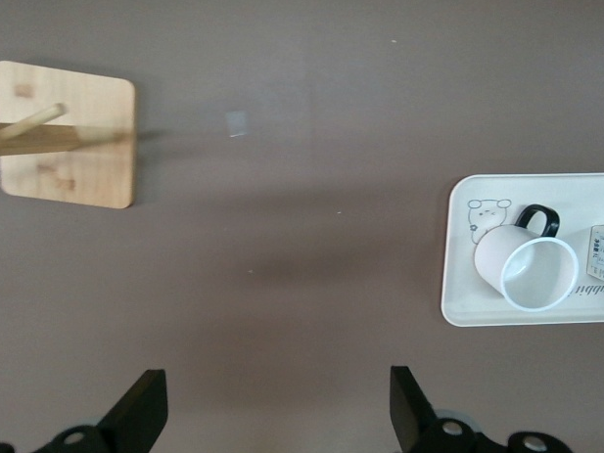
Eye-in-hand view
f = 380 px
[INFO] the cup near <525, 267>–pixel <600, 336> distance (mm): 176
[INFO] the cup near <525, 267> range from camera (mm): 534
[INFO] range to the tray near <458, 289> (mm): 538
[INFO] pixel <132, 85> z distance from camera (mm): 462
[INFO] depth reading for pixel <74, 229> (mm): 509
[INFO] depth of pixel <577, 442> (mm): 608
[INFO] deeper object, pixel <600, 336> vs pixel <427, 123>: pixel <600, 336>
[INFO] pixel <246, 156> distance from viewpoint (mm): 492
